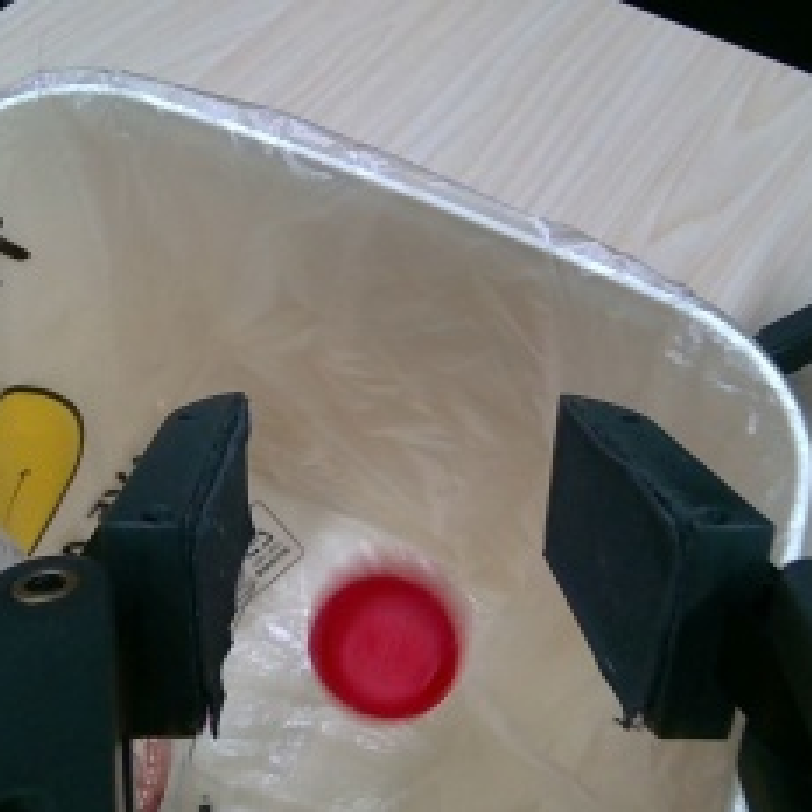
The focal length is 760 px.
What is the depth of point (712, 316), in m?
0.117
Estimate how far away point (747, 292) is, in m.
0.300
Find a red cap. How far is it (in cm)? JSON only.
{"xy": [386, 642], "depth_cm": 22.8}
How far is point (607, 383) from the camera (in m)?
0.136
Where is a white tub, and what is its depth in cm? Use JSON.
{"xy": [719, 330], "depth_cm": 11.6}
